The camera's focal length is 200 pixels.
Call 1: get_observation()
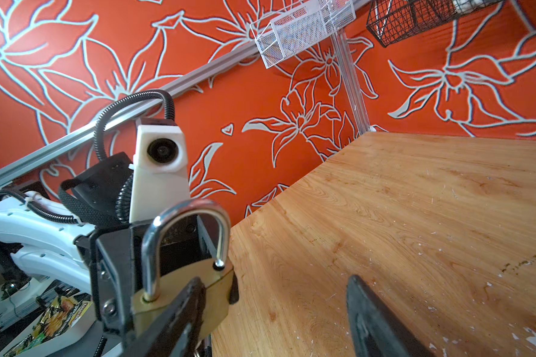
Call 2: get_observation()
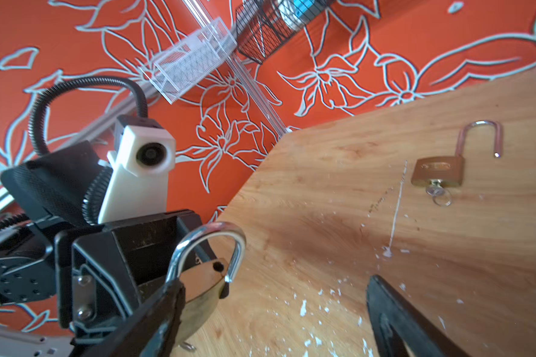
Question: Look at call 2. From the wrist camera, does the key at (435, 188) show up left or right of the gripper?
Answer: right

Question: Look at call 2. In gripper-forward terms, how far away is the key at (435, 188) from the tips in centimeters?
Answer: 18.2

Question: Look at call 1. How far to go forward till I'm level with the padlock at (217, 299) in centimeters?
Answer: 0.9

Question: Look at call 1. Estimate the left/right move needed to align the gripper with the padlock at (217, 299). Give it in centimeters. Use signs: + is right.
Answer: -3.1

